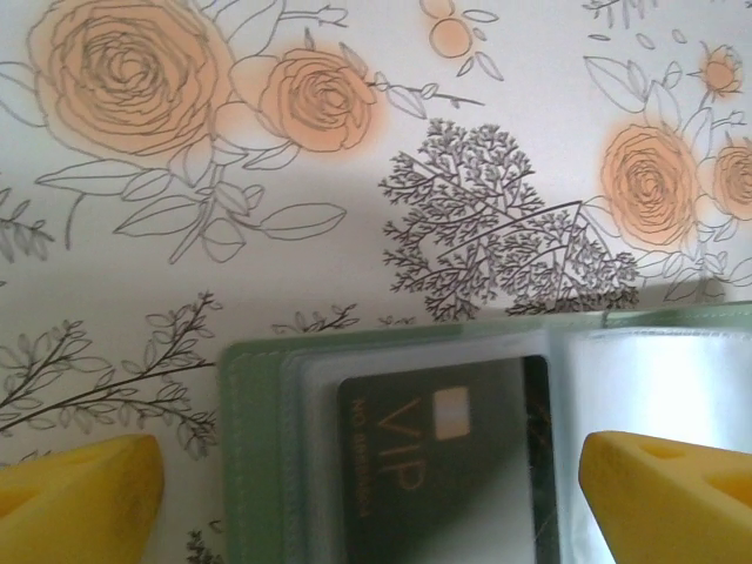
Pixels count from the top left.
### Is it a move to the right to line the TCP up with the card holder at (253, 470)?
no

